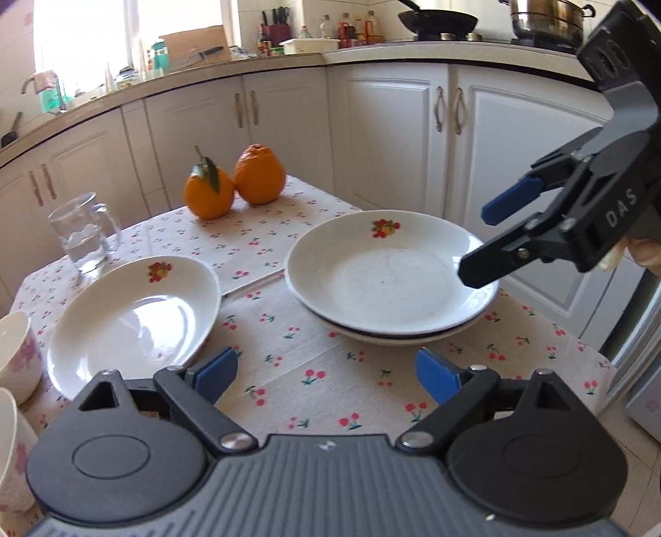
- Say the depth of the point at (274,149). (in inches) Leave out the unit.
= 46.8
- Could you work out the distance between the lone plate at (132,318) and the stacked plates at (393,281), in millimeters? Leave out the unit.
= 259
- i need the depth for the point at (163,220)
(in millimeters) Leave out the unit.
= 451
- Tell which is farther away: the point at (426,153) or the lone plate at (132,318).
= point at (426,153)
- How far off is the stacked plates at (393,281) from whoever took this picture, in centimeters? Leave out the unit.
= 27.2
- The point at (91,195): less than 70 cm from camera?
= yes
